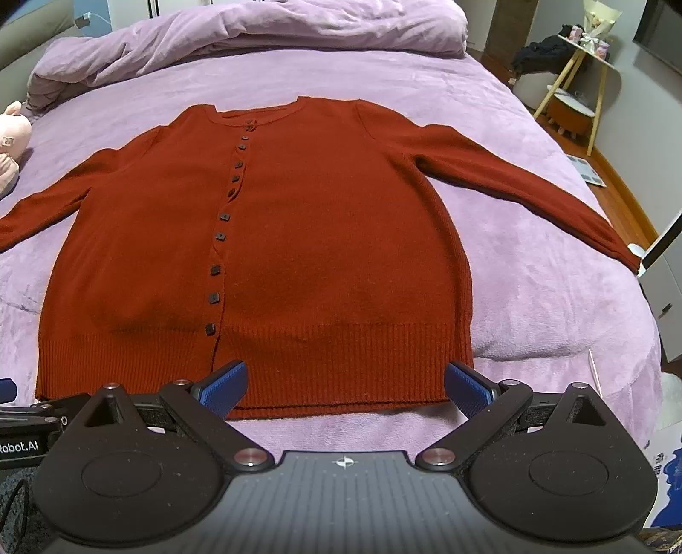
| 3D distance between the point at (368, 301) and the bunched lilac duvet at (255, 33) | 90.4 cm |
| the point at (431, 306) depth | 26.8 cm |
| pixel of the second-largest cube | no second-largest cube in this image |
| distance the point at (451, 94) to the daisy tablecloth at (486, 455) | no daisy tablecloth in this image |
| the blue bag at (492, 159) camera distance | can't see any blue bag |
